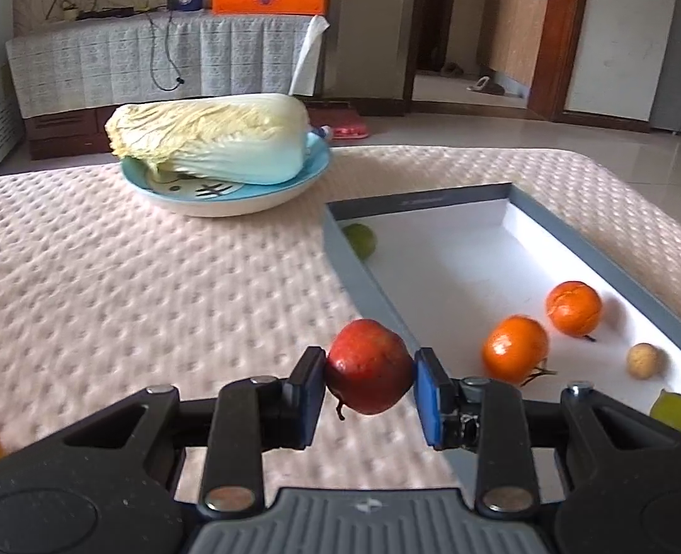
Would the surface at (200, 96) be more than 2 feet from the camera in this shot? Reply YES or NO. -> YES
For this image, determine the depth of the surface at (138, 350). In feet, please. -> 0.9 feet
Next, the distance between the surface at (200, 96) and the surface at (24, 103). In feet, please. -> 2.4 feet
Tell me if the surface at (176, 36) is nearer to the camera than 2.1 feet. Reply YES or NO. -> NO
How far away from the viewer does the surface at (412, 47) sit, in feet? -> 6.7 feet
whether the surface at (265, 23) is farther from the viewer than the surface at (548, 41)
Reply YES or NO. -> NO
